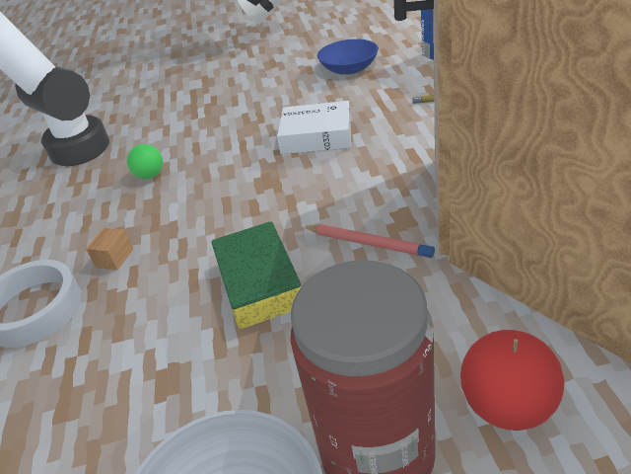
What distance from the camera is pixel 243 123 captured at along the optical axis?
79.6cm

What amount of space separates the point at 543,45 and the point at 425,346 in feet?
0.64

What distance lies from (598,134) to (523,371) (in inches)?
6.06

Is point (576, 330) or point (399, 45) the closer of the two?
point (576, 330)

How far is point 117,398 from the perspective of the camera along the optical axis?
1.548 ft

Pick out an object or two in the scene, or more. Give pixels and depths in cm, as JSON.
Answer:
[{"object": "marker", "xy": [373, 240], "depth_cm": 56.0}, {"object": "ball", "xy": [144, 161], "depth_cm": 69.2}]

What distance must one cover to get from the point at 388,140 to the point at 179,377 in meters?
0.39

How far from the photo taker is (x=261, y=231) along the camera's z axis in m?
0.56

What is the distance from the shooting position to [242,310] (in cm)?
49.5

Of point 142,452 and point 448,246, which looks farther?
point 448,246

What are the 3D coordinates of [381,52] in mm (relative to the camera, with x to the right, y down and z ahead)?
(103, -288, 908)

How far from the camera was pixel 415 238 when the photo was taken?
1.863 ft

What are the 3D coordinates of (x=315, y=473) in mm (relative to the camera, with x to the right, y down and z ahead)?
(0, 148, 364)

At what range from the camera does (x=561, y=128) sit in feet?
1.22

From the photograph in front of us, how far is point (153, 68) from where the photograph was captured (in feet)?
3.25

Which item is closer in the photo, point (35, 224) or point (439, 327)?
point (439, 327)

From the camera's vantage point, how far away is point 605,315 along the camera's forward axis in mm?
424

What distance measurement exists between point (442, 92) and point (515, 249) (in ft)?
0.45
